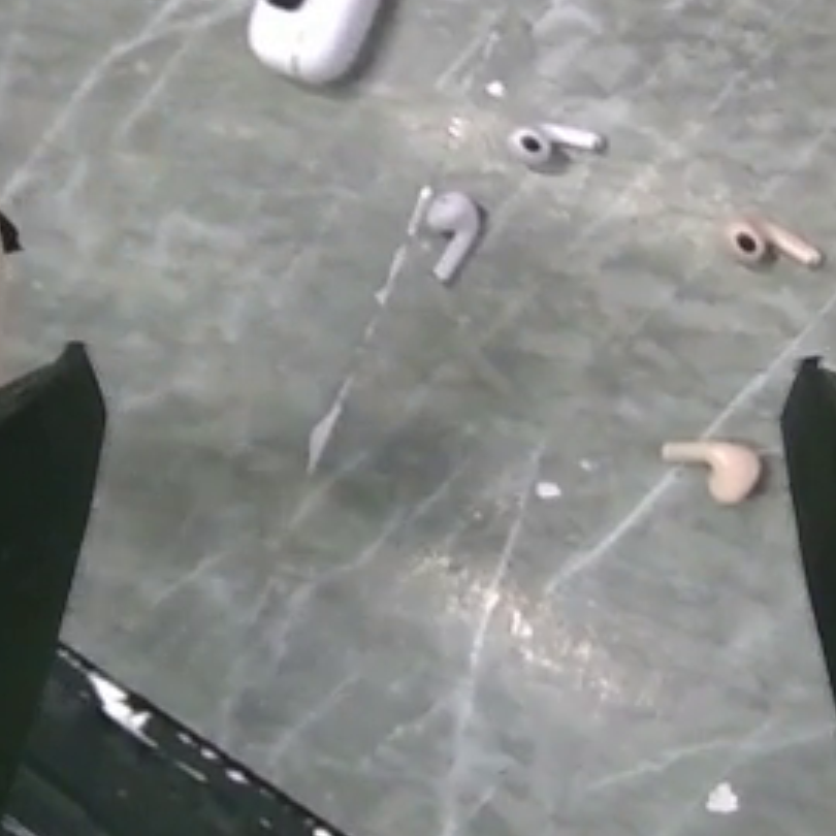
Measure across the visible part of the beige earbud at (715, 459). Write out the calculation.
Real span ≈ 2.3 cm
Opposite edges: (694, 443), (755, 490)
Span in pixels = √((755 − 694)² + (490 − 443)²) = 77 px
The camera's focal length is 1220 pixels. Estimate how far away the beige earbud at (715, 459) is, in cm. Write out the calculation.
Distance = focal length × real span / span in pixels = 1220 × 2.3 / 77 = 36.4 cm
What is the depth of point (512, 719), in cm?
39.3
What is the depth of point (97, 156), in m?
0.501
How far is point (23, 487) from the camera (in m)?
0.124
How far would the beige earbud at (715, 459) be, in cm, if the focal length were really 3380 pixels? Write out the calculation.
Distance = focal length × real span / span in pixels = 3380 × 2.3 / 77 = 101.0 cm
